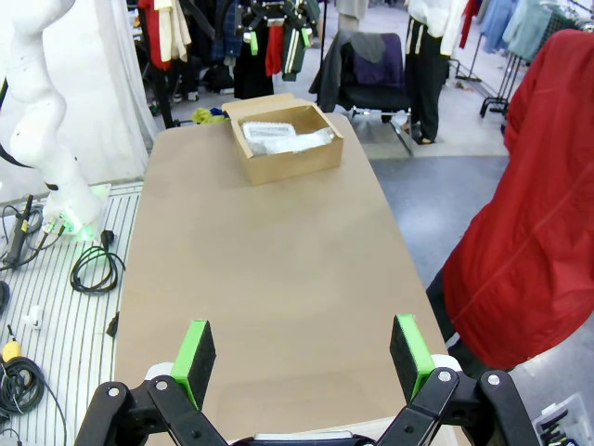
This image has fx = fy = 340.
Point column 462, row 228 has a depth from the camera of 2.0 metres.
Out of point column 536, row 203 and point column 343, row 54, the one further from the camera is point column 343, row 54.
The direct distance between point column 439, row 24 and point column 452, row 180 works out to 1.1 metres.
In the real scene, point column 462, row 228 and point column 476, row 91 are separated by 2.3 metres, point to point.
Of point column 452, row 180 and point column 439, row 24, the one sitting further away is point column 452, row 180.
